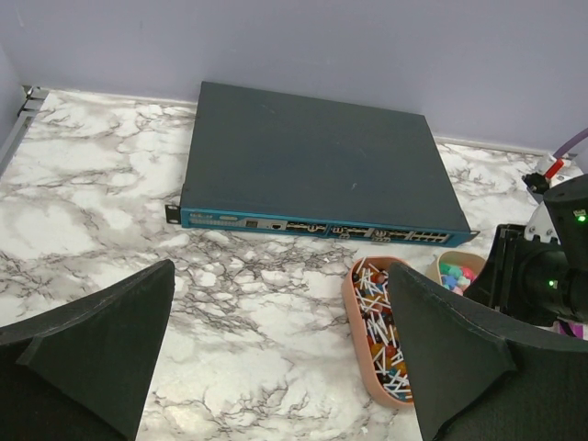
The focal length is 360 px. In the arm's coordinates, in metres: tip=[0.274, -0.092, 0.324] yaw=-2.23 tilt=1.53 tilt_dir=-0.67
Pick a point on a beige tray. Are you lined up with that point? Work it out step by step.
Beige tray: at (372, 385)
Spot straight below the gripper: (227, 412)
Error right in the image ≈ 0.161 m
Error up in the image ≈ 0.029 m
Image right, in the arm's axes = (cos(yaw), sin(yaw)) = (cos(-2.23), sin(-2.23)) = (-0.612, -0.790)
Image up, in the arm's axes = (-sin(yaw), cos(yaw)) = (0.790, -0.612)
Move = error right × image right + error up × image up = 0.161 × (-0.612, -0.790) + 0.029 × (0.790, -0.612) = (-0.076, -0.145) m
Goal = tip + move = (0.274, -0.092) + (-0.076, -0.145) = (0.198, -0.237) m
Length of the move = √((-0.076)² + (-0.145)²) = 0.164 m
Lined up (within 0.02 m)? 0.164 ≥ 0.02, so no
